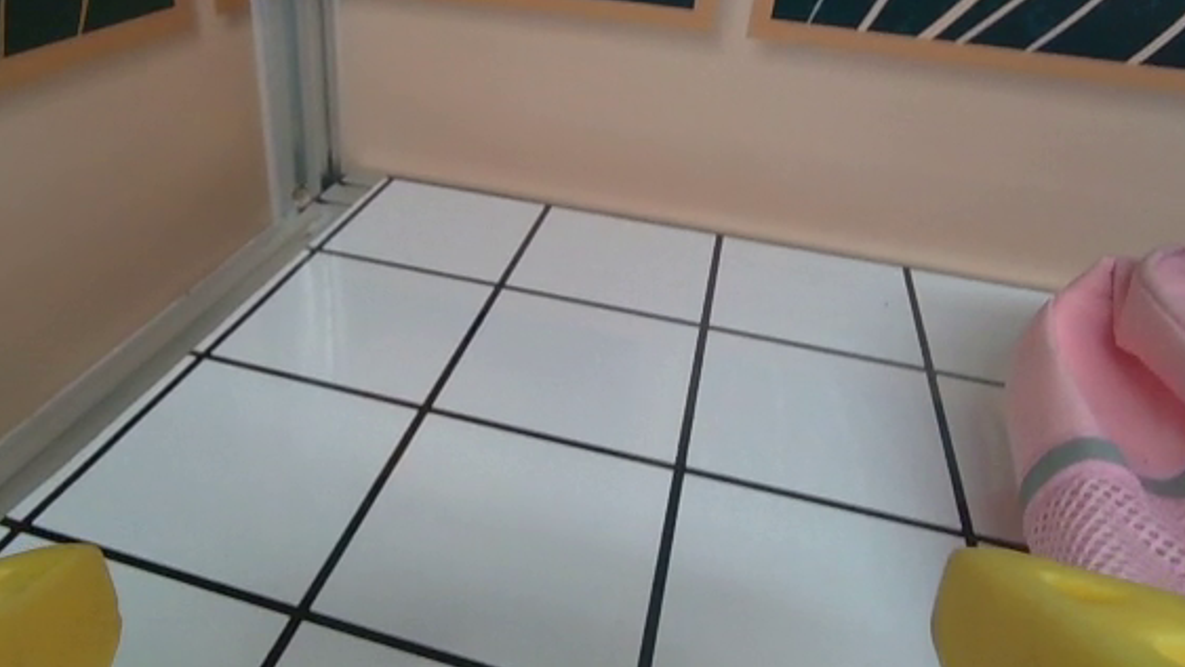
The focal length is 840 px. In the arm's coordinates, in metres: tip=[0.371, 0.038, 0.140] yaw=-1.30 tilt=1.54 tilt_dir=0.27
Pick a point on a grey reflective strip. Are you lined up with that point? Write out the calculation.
Grey reflective strip: pixel (1087, 449)
Where the gripper would land if it went straight down: below the image
Offset right in the image ~ 0.166 m
Offset up in the image ~ 0.118 m
Image right, in the arm's axes = (cos(yaw), sin(yaw)) = (cos(-1.30), sin(-1.30)) = (0.267, -0.964)
Image up, in the arm's axes = (-sin(yaw), cos(yaw)) = (0.964, 0.267)
Move = offset right * image right + offset up * image up = 0.166 * (0.267, -0.964) + 0.118 * (0.964, 0.267) = (0.158, -0.129) m
New position = tip + move = (0.371, 0.038) + (0.158, -0.129) = (0.529, -0.091) m
Length of the move = sqrt(0.158**2 + (-0.129)**2) = 0.204 m
Lined up (within 0.02 m)? 0.204 >= 0.02, so no
